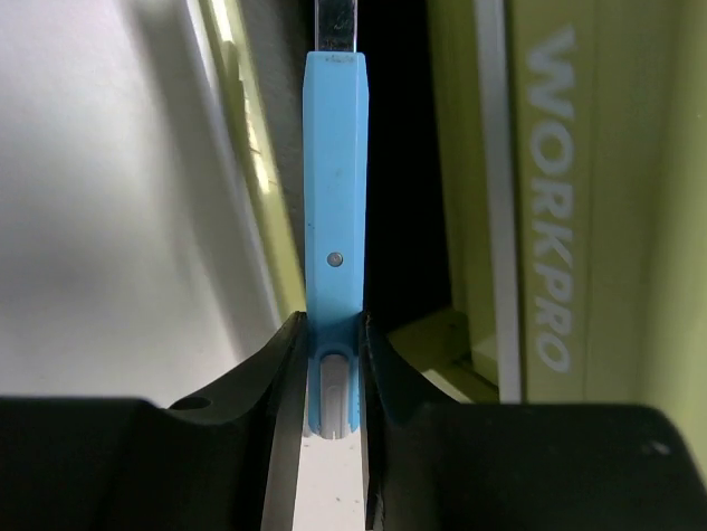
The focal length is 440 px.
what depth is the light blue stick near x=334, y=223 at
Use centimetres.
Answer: Somewhere near 12.9 cm.
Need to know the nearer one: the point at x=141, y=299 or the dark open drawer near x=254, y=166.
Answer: Looks like the dark open drawer near x=254, y=166.
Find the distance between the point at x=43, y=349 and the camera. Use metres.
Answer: It's about 0.235 m away.
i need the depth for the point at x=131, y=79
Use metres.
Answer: The depth is 0.220 m.
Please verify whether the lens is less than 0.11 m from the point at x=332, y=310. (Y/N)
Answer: N
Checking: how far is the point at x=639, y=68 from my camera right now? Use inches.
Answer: Roughly 4.5 in from the viewpoint.
